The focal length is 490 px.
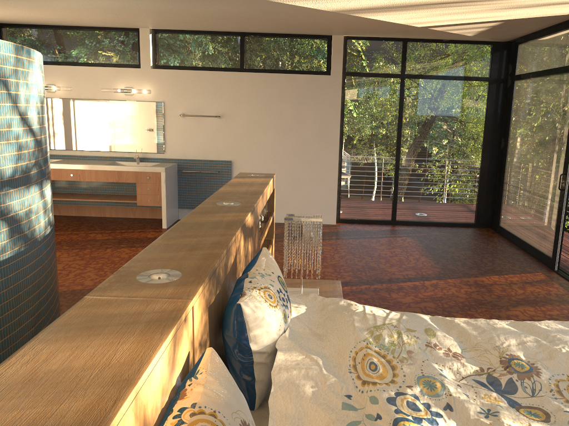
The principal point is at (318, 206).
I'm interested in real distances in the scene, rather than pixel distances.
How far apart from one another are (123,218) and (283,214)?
215 centimetres

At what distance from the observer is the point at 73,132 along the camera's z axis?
6448 millimetres

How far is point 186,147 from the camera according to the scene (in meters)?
6.51

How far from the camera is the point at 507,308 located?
3.98 metres

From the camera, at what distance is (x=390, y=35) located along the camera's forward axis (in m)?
5.70

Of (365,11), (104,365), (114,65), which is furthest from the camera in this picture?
(114,65)

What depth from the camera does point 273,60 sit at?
6.39 metres

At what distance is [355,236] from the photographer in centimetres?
611

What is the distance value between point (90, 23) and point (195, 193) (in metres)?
2.35

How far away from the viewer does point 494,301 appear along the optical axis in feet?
13.5

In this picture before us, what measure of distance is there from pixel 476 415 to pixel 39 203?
189 cm

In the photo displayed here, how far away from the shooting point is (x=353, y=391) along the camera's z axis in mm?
1610

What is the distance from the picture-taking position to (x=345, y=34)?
5.98 metres

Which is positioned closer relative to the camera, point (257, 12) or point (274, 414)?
point (274, 414)

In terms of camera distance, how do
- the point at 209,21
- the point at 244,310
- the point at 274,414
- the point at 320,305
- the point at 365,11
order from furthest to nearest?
the point at 209,21
the point at 365,11
the point at 320,305
the point at 244,310
the point at 274,414

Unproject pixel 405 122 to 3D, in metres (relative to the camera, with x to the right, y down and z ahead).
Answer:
(1.16, -1.11, 6.57)

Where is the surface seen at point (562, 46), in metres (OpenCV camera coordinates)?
(2.48, -1.62, 5.00)

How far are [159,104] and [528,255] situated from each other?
4896 millimetres

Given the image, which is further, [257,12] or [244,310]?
[257,12]

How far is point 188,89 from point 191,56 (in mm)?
422

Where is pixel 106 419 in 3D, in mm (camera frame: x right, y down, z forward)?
(-371, 375, 859)

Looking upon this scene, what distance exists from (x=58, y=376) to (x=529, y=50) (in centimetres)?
605

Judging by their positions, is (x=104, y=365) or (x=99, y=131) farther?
(x=99, y=131)
